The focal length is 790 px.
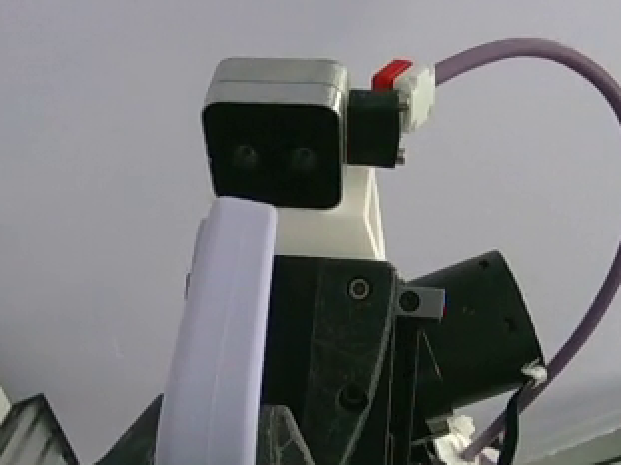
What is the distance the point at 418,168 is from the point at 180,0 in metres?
0.27

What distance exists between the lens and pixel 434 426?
0.33 metres

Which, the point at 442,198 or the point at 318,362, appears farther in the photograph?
the point at 442,198

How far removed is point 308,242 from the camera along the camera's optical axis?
25.5 cm

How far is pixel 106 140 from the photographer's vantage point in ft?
2.42

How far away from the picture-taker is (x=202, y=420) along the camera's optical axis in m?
0.10

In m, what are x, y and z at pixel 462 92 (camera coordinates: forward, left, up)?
(0.777, -0.142, 0.130)

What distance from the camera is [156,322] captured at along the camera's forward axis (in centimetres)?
79.8

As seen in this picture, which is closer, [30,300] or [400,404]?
[400,404]

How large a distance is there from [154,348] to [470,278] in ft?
1.79

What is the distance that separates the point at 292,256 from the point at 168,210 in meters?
0.55

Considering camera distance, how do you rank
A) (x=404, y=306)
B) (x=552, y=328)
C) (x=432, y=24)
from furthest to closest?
(x=552, y=328) → (x=432, y=24) → (x=404, y=306)

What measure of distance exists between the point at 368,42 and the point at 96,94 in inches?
9.97

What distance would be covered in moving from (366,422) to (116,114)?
22.27 inches

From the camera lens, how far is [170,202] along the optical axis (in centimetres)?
76.2

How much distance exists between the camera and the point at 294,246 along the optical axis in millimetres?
255

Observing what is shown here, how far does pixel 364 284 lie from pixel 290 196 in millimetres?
42

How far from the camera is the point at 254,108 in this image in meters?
0.23

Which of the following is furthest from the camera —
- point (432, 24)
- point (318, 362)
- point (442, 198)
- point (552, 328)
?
point (552, 328)

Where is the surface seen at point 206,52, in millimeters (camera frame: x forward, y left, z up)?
(730, 95, 161)

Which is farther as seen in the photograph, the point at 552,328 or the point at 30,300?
the point at 552,328

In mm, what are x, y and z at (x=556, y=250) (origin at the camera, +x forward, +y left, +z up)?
(842, -254, -21)

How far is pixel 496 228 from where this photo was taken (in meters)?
0.83
